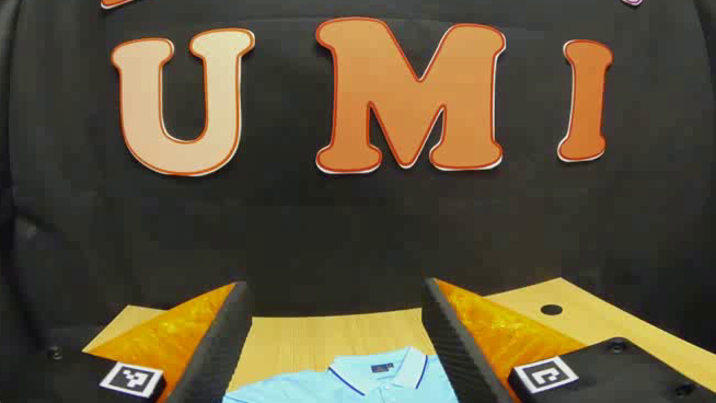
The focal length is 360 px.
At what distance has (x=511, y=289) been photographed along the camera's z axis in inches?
32.78

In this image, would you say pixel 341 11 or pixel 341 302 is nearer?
pixel 341 11

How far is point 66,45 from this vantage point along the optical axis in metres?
0.52

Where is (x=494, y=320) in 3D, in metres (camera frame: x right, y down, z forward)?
(0.052, 0.053, 0.120)

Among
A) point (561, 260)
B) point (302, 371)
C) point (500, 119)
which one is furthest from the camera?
point (561, 260)

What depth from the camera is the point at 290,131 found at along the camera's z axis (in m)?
0.63

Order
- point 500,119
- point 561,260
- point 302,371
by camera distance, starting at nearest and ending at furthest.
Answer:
point 302,371, point 500,119, point 561,260

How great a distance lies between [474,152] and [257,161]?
426mm

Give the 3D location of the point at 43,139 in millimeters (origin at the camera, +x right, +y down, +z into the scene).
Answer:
(-709, -119, 543)

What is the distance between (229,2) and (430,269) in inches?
30.02

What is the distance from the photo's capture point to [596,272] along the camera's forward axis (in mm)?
830

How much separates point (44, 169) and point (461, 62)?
95.1 centimetres

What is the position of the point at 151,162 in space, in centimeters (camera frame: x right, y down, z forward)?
(-41.0, -7.4, 60.9)

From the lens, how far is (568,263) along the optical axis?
2.651 ft

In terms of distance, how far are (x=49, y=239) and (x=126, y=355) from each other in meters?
0.81

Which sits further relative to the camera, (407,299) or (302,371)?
(407,299)

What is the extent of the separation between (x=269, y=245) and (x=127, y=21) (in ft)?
2.06

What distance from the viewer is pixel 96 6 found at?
508mm

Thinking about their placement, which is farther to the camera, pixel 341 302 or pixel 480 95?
pixel 341 302

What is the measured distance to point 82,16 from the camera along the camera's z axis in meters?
0.51

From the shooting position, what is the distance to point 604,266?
828 mm

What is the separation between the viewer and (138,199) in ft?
2.07

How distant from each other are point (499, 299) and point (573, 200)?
12.86 inches
